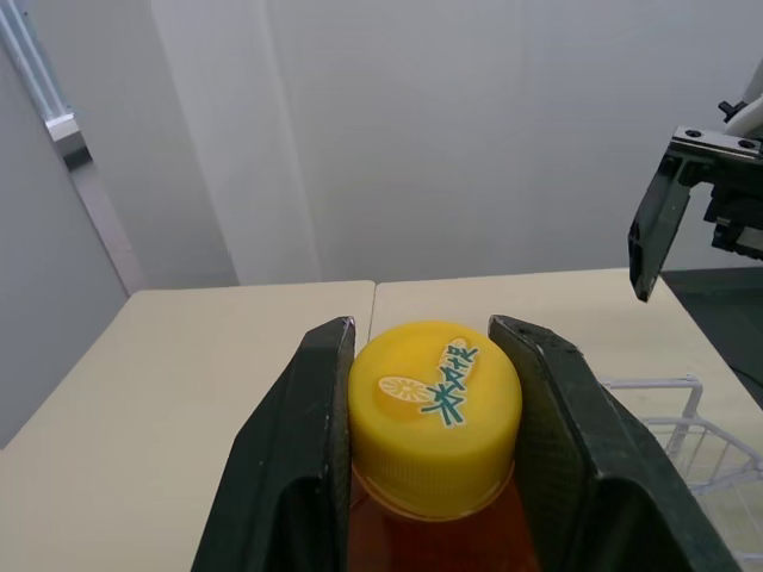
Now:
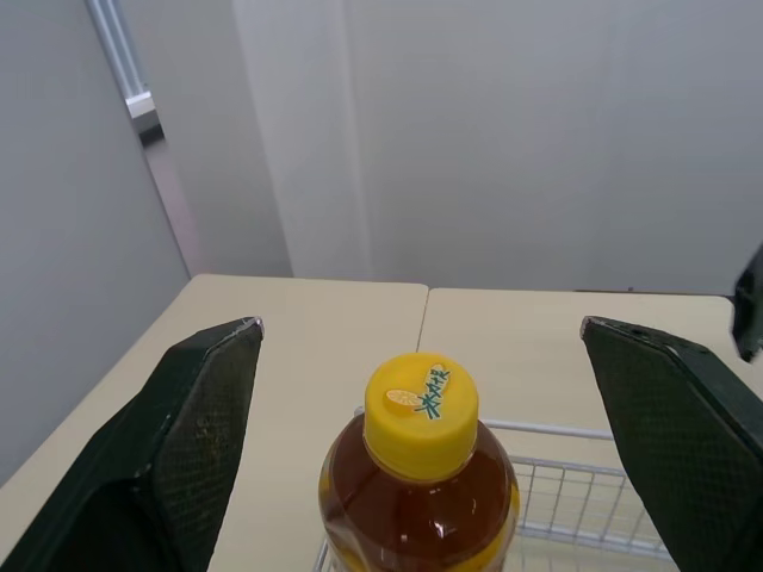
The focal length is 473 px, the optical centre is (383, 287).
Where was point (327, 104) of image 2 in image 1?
[257, 112]
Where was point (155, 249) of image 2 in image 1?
[91, 272]
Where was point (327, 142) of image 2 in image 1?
[261, 150]
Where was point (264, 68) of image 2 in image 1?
[188, 79]
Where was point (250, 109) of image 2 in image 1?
[178, 120]
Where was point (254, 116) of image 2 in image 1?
[182, 127]
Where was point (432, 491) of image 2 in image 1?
moved
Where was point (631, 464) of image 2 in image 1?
on the gripper
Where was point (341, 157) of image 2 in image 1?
[277, 164]
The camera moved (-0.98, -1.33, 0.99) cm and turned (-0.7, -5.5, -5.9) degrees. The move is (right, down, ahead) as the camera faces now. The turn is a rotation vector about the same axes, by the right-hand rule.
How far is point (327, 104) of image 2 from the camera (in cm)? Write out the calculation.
Match in image 1: (257, 112)
Lens distortion: small
With the camera's turn undone = (257, 112) rotated by (0.7, 5.5, 5.9) degrees = (323, 99)
Disparity in y = 99 - 104 = -5 px, too small to triangulate
Estimated depth: about 87.1 cm
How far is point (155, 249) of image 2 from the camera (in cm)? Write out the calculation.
Match in image 1: (91, 272)
Lens distortion: small
With the camera's turn undone = (91, 272) rotated by (0.7, 5.5, 5.9) degrees = (153, 241)
Disparity in y = 241 - 249 = -8 px, too small to triangulate
Estimated depth: about 73.6 cm
